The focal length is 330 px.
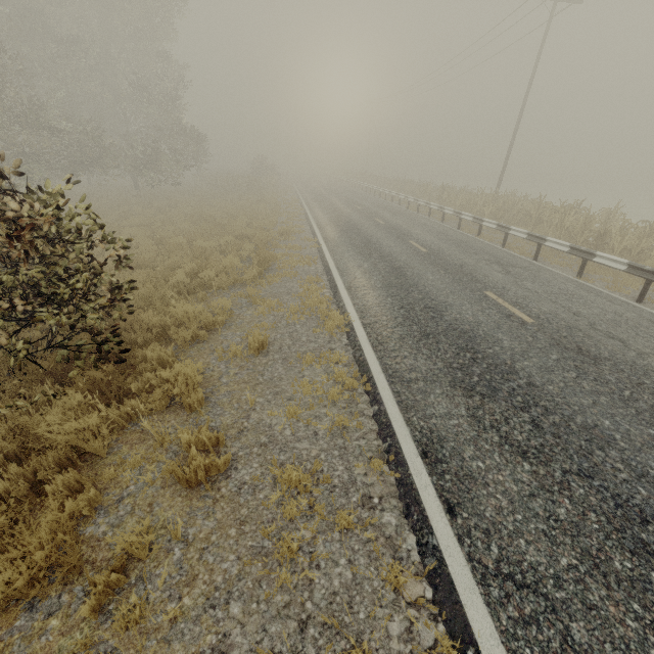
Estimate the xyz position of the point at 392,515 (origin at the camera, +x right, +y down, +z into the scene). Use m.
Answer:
(0.67, 1.91, 3.30)

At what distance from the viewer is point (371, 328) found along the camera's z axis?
6664 millimetres

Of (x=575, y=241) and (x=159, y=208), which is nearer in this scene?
(x=575, y=241)

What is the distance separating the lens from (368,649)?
242 centimetres

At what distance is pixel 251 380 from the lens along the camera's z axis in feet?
17.4

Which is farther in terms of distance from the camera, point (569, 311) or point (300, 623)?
point (569, 311)

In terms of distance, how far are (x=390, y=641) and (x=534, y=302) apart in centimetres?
758

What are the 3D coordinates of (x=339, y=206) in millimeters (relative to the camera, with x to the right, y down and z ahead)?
(898, -8440, 22984)

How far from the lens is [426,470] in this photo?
3639 millimetres

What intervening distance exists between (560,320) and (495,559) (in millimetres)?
5851

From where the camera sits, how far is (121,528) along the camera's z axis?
3.17 meters

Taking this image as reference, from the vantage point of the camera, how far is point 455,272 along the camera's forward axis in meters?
9.82

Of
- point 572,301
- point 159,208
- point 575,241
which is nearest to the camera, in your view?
point 572,301

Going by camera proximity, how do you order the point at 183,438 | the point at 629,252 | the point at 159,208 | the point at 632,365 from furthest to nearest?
the point at 159,208 → the point at 629,252 → the point at 632,365 → the point at 183,438

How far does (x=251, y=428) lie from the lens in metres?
4.36

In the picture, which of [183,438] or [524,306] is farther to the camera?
[524,306]

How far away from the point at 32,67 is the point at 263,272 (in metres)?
24.2

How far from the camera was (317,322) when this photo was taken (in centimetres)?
725

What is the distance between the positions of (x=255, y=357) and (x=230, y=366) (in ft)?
1.61

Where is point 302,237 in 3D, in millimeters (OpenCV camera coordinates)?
(-1103, -4108, 15023)

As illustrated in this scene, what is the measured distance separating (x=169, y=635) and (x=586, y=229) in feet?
52.1

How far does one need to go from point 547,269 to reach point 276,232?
10.5m

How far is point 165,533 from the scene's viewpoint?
3127 mm
